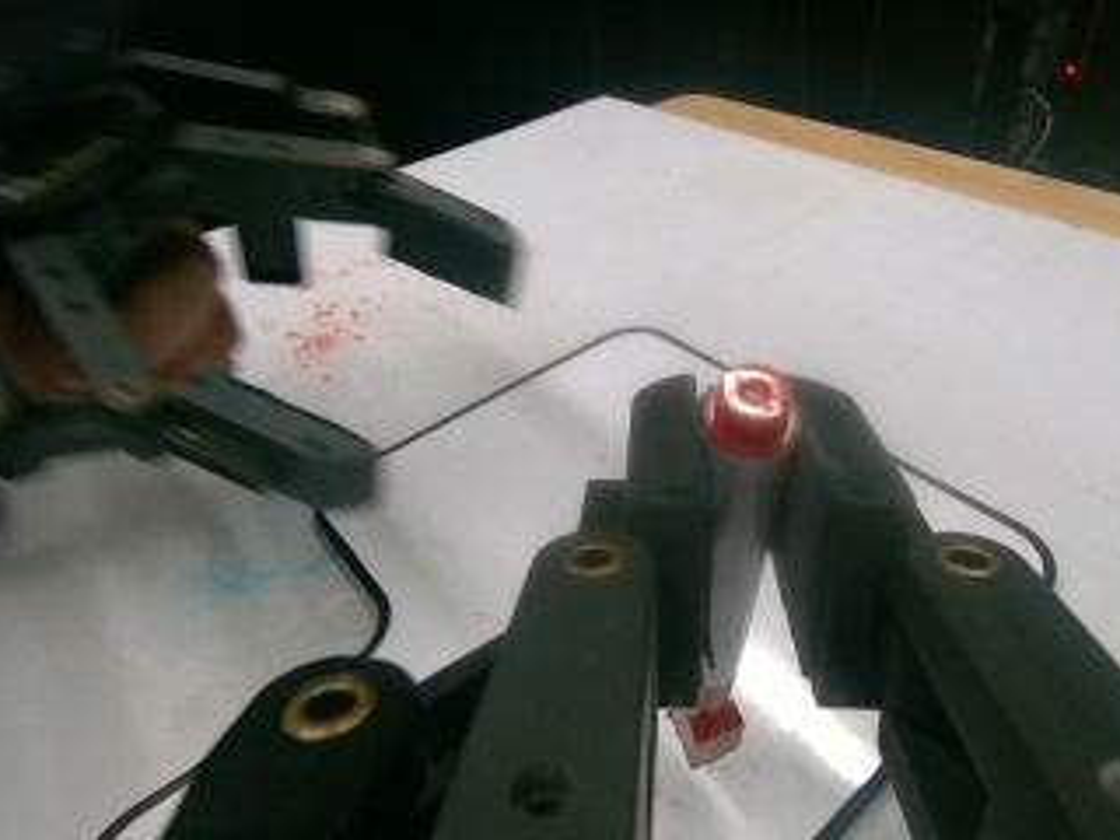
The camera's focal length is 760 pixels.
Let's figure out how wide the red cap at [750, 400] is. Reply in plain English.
Around 1.1 cm, I'd say.
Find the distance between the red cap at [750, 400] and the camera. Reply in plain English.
9.2 cm, roughly.
